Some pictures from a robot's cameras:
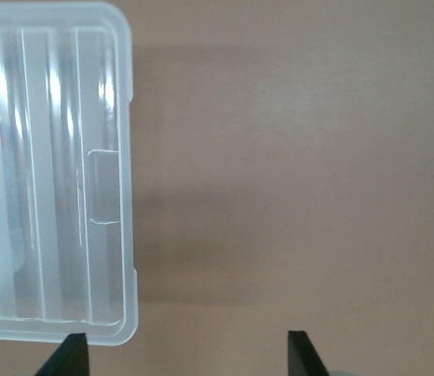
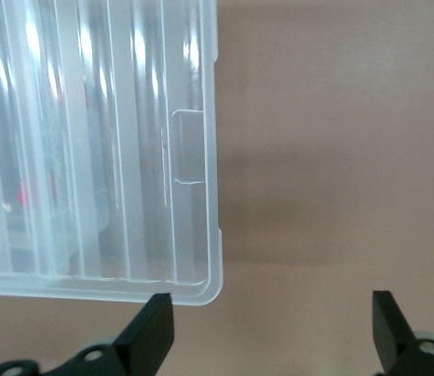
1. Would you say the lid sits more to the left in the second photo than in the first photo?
no
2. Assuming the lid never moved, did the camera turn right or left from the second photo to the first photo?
right
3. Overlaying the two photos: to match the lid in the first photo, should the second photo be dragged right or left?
left
